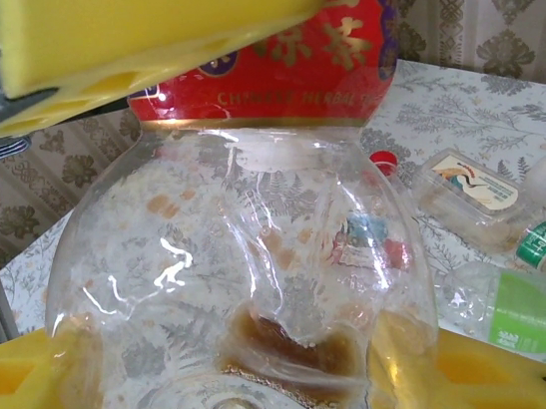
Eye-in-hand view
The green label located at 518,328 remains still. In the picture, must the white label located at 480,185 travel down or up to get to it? Down.
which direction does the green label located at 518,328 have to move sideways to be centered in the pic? Left.
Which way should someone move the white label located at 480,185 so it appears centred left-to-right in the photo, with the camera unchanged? Left.
